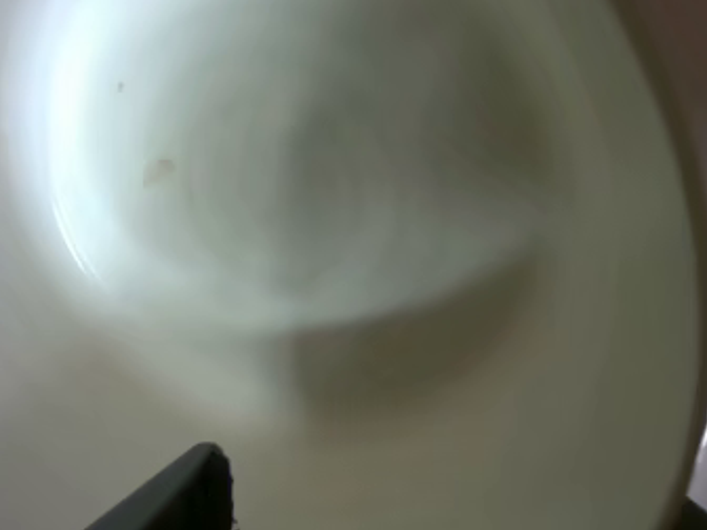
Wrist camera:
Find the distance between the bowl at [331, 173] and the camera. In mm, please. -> 112 millimetres
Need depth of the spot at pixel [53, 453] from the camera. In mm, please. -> 145 millimetres
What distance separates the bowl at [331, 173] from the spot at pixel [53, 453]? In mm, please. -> 84 millimetres
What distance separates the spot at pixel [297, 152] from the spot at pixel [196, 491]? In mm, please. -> 54 millimetres
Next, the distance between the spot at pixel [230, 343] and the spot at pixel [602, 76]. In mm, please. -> 83 millimetres
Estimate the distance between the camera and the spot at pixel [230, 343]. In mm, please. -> 134 millimetres
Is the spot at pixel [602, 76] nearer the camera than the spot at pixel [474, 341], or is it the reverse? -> The spot at pixel [602, 76]
